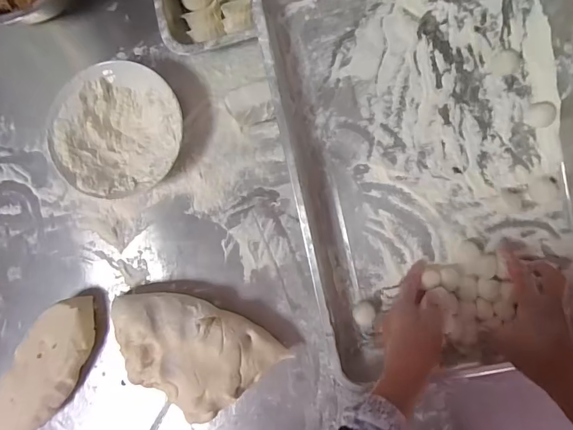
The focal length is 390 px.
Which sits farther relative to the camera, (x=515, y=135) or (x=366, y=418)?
(x=515, y=135)

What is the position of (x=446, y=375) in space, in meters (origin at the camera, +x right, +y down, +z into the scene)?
(0.199, 0.199, 0.487)

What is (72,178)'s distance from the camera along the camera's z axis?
0.508 m

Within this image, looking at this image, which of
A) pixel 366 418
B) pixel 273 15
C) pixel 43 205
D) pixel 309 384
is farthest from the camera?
pixel 43 205

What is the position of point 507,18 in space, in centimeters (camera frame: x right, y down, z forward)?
(25.5, -22.7, 45.5)

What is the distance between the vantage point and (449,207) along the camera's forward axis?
0.480 m

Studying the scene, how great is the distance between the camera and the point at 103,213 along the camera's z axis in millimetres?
545

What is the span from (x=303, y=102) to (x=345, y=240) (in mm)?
178

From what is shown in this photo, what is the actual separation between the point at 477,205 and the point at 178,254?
1.277 feet

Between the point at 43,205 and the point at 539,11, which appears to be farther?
the point at 43,205

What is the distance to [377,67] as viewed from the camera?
46.8cm

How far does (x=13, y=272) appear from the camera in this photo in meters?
0.563

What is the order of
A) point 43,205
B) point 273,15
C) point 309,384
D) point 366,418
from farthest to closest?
point 43,205, point 309,384, point 273,15, point 366,418

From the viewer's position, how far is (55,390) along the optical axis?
0.507 metres

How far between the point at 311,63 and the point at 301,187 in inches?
6.08

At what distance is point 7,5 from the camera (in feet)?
1.771

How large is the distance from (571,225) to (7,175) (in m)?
0.756

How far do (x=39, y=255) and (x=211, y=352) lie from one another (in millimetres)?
304

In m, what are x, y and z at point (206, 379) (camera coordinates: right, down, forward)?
(-0.093, 0.190, 0.453)

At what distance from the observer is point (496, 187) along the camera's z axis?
0.473m

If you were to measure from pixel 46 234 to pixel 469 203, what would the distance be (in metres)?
0.575

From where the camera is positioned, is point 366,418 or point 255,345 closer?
point 366,418

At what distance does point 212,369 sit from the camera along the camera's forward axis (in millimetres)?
454
